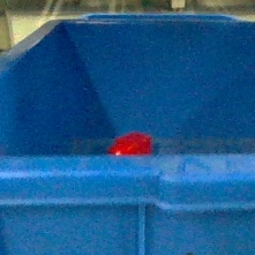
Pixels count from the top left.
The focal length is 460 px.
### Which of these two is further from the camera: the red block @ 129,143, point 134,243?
The red block @ 129,143 is farther.

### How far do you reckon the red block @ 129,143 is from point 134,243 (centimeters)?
That's roughly 40.5 cm.

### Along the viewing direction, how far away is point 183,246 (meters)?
I'd say 0.202 m.

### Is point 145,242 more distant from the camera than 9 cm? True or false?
True

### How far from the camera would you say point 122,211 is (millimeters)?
Looks like 195 mm.

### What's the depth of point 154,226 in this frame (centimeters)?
Its depth is about 19.7 cm.

